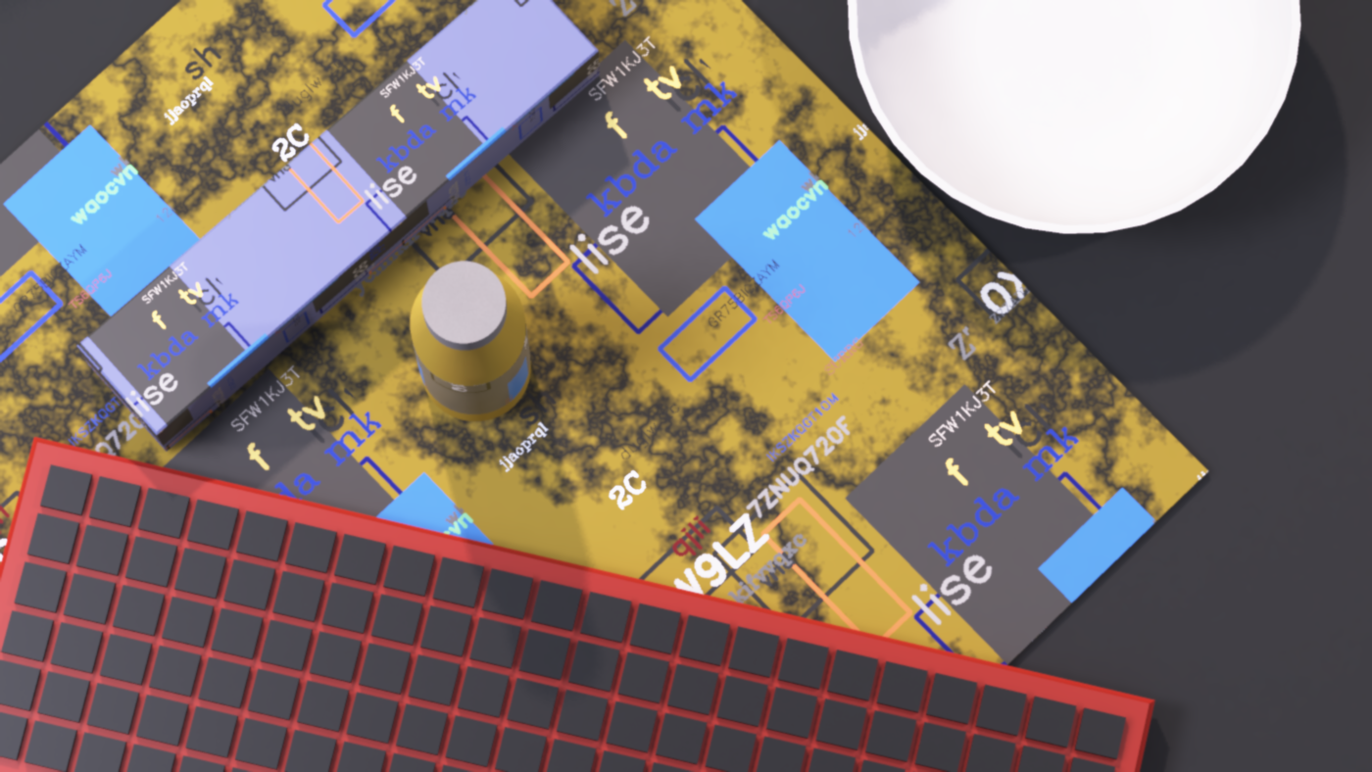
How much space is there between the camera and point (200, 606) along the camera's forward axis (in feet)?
5.772

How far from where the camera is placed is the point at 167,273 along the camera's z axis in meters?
1.762

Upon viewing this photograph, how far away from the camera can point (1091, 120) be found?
5.951 ft

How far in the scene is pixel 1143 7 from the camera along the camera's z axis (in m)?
1.823

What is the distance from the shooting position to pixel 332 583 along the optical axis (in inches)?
69.35

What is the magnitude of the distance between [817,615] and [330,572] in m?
0.185

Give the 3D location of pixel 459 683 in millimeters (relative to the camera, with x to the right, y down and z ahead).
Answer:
(-85, 111, 1758)

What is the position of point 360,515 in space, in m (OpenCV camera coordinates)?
(-0.123, 0.049, 1.770)

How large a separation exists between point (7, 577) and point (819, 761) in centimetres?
31.3

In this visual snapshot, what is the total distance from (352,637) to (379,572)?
0.026 metres

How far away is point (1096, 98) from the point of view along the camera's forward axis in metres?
1.816

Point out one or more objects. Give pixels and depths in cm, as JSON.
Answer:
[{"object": "box", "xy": [338, 212], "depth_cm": 176.7}]

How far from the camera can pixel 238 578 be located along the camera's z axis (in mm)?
1762

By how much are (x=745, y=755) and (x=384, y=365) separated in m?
0.205

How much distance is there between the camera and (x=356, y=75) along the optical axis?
5.957ft
